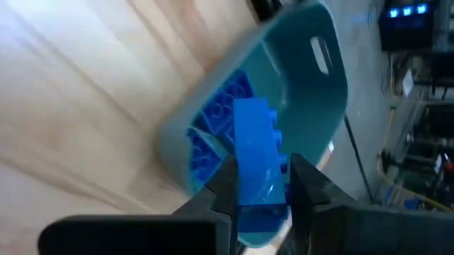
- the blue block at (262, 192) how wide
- 17 mm.
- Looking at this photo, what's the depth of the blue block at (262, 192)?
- 85 mm.
